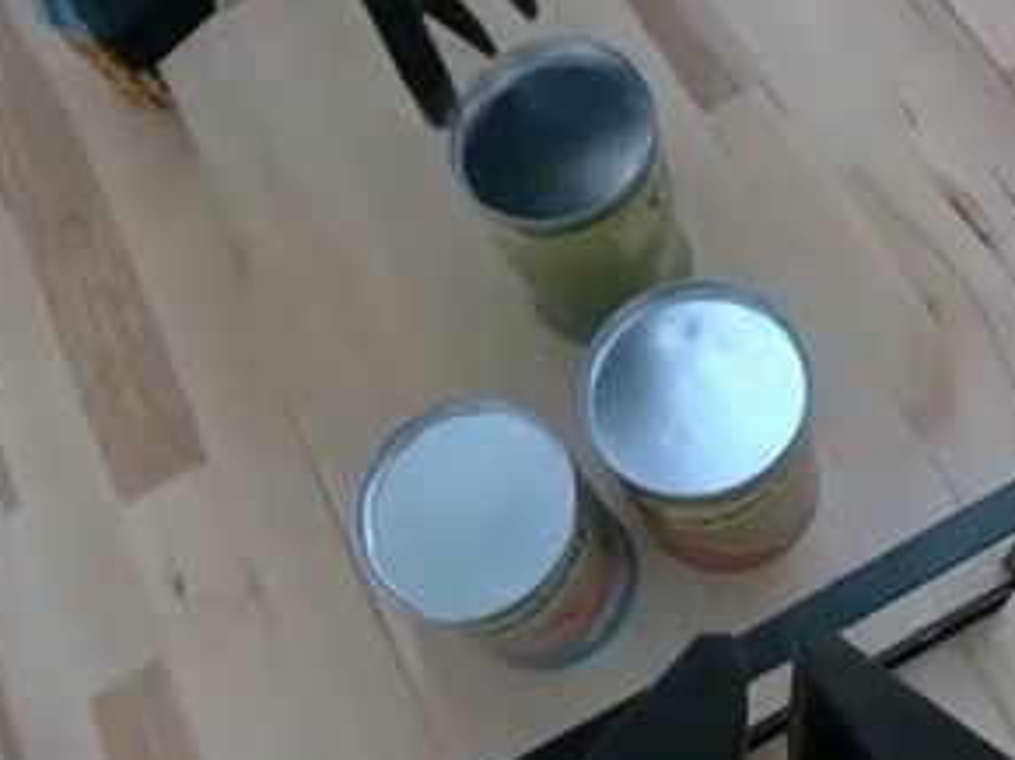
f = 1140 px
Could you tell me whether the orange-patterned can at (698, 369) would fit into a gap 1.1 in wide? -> no
